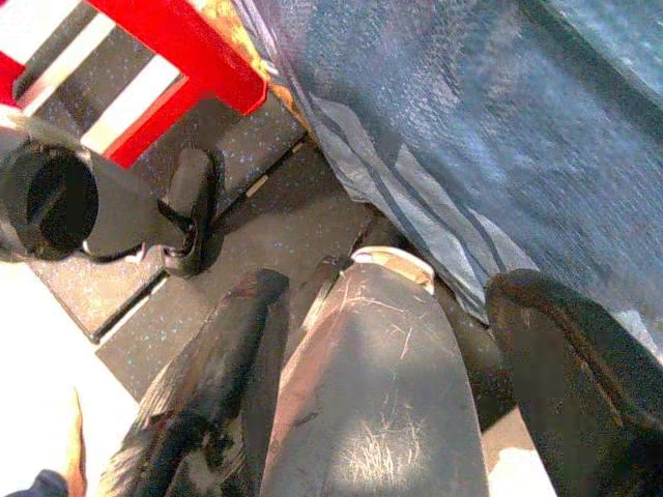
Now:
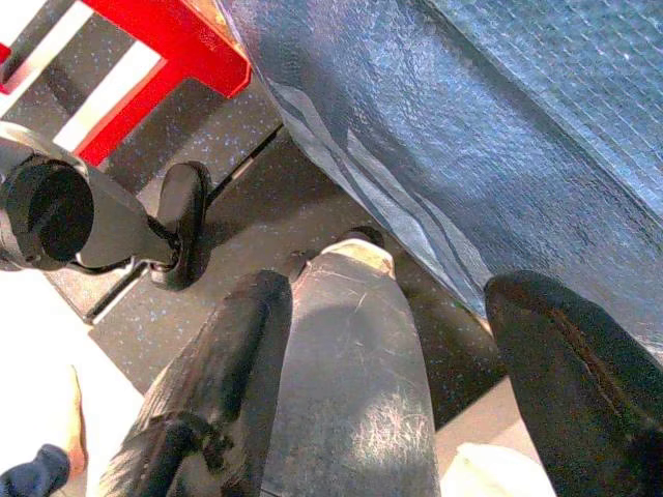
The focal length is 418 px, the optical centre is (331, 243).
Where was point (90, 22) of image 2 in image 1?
[107, 40]
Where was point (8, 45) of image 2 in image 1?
[23, 62]
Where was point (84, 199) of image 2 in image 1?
moved
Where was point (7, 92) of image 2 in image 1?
[21, 108]
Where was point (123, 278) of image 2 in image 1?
[133, 294]
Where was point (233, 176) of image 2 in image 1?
[248, 193]
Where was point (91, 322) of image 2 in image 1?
[98, 341]
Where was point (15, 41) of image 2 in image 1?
[29, 59]
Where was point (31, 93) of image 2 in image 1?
[45, 109]
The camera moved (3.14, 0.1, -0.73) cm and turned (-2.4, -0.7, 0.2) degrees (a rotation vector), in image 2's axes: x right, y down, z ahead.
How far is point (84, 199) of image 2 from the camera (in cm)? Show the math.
Same point in image 1: it moved, so can't triangulate
Depth by eye ~ 32.1 cm
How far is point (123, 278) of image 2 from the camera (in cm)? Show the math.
Same point in image 1: (133, 294)
Lens distortion: small
Corrected for the turn = (133, 294) rotated by (2.4, 0.7, -0.2) degrees = (140, 277)
Disparity in x = 140 - 123 = 17 px
Pixels from centre = 140 - 331 = -191 px
Depth = (focal length * move right - pixels from centre * move ahead) / disparity = (418 * 3.14 - (-191) * (-0.73)) / 17 = (1312.52 - 139.43) / 17 = 1173.09 / 17 = 69.0 cm
